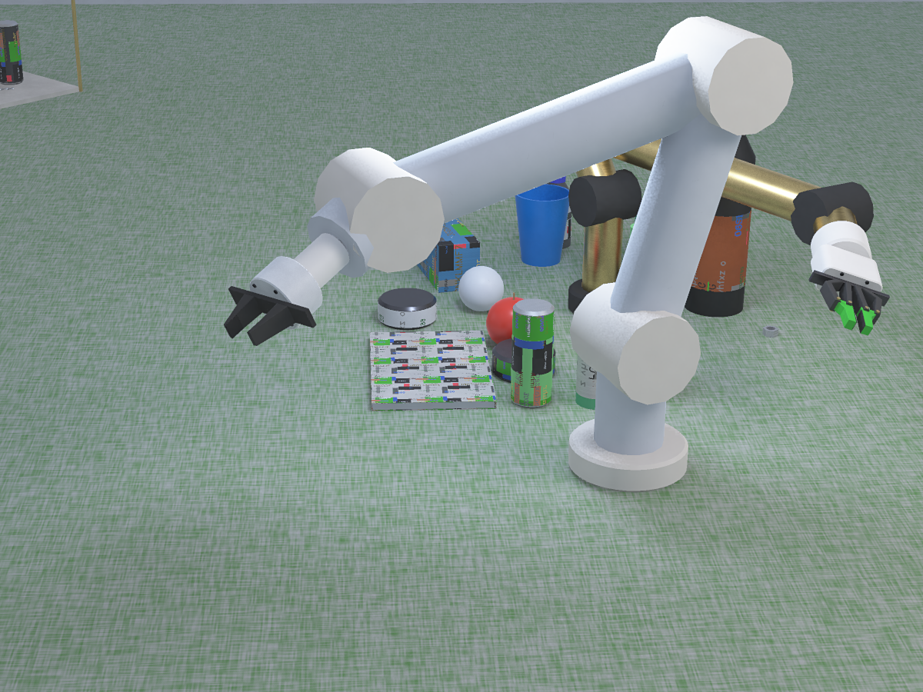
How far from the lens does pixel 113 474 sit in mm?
1889

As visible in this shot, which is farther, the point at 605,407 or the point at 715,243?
the point at 715,243

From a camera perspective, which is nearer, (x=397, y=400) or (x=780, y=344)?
(x=397, y=400)

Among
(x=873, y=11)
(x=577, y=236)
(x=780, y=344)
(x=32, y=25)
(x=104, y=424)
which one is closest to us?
(x=104, y=424)

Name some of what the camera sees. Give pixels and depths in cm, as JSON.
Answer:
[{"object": "book", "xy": [430, 371], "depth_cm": 213.9}, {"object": "nut", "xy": [770, 331], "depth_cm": 228.5}]

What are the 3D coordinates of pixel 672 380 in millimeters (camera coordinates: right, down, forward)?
(240, 40, 1827)

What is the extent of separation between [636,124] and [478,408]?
0.488 meters

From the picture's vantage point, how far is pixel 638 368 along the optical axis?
1801 millimetres

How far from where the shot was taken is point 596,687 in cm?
150.6

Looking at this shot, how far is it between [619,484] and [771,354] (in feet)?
1.568

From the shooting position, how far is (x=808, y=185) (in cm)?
211.1

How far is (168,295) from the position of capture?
2.416 meters

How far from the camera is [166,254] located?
2.583m

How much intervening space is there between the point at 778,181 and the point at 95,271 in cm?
106.3

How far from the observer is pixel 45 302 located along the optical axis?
238.5 centimetres

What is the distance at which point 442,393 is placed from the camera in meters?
2.077

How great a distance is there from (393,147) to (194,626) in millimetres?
1705

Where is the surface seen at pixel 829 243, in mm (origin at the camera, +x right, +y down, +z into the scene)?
(457, -128, 1998)
